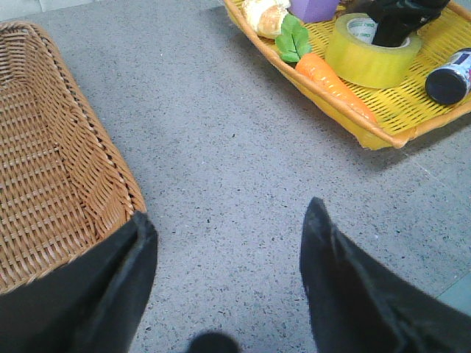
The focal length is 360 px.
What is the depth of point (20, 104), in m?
0.406
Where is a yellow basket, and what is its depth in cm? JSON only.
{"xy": [408, 114], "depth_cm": 43.7}
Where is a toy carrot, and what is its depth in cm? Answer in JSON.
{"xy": [293, 45], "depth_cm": 46.4}
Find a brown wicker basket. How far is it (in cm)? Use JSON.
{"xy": [69, 189], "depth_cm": 33.4}
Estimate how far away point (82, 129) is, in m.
0.320
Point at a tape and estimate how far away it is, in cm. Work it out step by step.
Pixel: (365, 64)
Edges: (331, 37), (408, 68)
Apparent span = √((408 - 331)² + (68 - 37)²) = 83 px
Actual span ≈ 10.3 cm
Depth = focal length · actual span / apparent span = 360 · 10.3 / 83 = 44.7 cm
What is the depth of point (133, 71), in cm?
48.5
